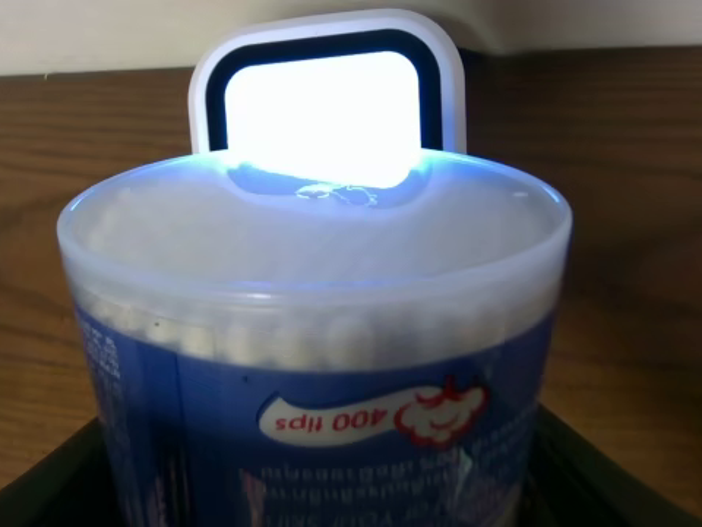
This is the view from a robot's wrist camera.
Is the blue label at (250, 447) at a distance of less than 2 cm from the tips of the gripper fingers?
no

